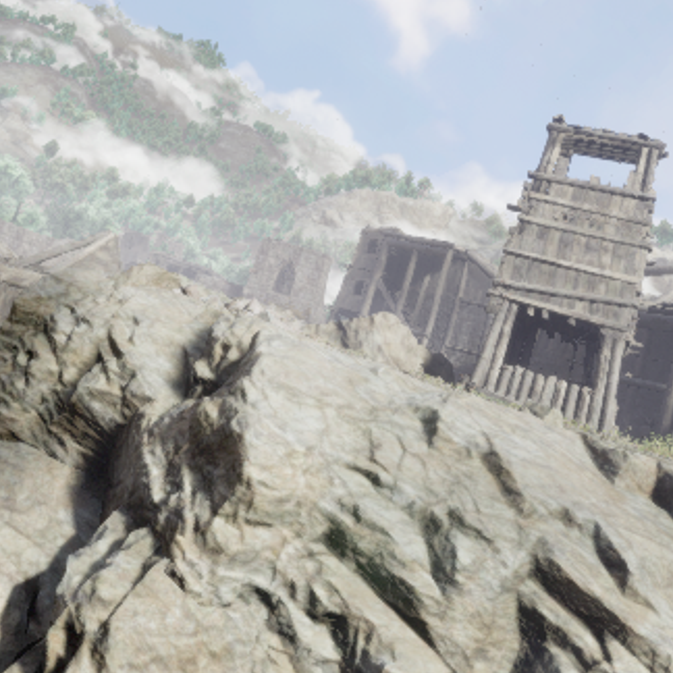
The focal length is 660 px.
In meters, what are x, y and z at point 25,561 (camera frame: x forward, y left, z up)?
(11.91, 5.08, -3.55)

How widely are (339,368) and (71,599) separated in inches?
206

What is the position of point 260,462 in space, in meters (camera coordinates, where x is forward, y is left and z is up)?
(9.82, 1.05, -1.66)

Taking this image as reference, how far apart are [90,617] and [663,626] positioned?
741 cm

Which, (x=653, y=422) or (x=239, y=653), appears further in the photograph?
(x=653, y=422)

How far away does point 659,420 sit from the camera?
22.2 m

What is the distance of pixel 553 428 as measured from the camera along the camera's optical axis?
12.8 m

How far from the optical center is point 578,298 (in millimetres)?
17841

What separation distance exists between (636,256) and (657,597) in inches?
400

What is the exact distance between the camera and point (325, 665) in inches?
373

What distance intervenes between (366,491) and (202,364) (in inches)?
170

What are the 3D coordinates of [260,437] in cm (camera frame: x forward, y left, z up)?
(1015, 109, -137)

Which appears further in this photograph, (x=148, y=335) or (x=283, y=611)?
(x=148, y=335)

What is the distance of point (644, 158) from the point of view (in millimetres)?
18224

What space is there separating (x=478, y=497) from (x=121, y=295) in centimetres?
933

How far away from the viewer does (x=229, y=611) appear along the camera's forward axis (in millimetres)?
9653

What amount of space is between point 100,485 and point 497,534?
771cm

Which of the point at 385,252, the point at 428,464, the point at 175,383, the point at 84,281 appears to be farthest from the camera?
the point at 385,252

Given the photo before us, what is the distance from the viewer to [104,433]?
1361cm

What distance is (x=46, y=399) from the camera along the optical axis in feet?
46.9

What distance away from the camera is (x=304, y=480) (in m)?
10.3

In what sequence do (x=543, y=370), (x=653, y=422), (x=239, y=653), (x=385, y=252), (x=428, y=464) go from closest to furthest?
(x=239, y=653), (x=428, y=464), (x=653, y=422), (x=543, y=370), (x=385, y=252)
